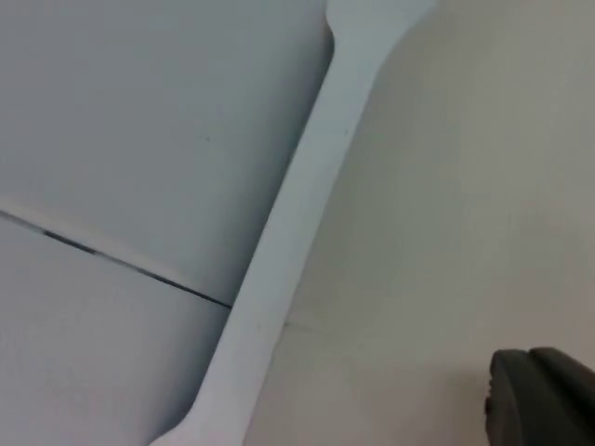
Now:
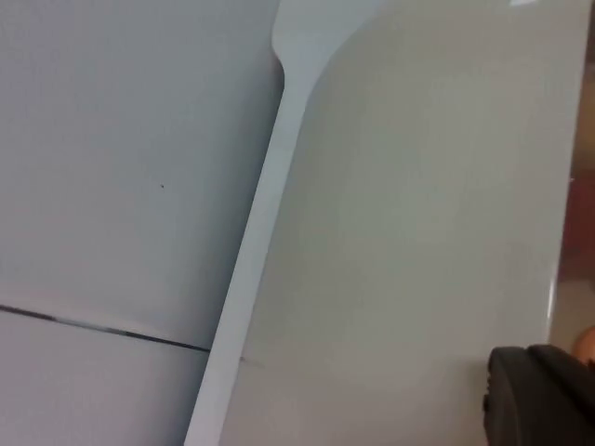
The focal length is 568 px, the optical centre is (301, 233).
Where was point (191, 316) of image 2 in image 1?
[217, 268]
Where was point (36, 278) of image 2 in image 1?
[85, 209]
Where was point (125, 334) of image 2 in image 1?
[156, 275]
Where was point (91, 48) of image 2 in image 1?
out of view
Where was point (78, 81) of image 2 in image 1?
[145, 22]
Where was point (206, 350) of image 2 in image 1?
[226, 304]
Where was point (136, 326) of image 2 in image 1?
[167, 270]
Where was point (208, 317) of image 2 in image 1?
[232, 272]
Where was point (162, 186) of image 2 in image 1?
[206, 137]
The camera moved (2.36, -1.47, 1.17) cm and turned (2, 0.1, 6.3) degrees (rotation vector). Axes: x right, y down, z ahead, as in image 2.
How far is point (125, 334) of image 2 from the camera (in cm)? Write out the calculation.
In image 1: (156, 275)
Lens distortion: small
Corrected for the turn = (156, 275) rotated by (-2, -0.1, -6.3) degrees = (161, 311)
Disparity in x = 161 − 125 = 36 px
Pixels from centre = 161 − 301 = -140 px
Depth = (focal length × move right − pixels from centre × move ahead) / disparity = (568 × 2.36 − (-140) × 1.17) / 36 = (1340.48 − (-163.8)) / 36 = 1504.28 / 36 = 41.8 cm
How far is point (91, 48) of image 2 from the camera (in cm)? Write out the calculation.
In image 1: out of view, so can't triangulate
Depth ≈ 34.5 cm
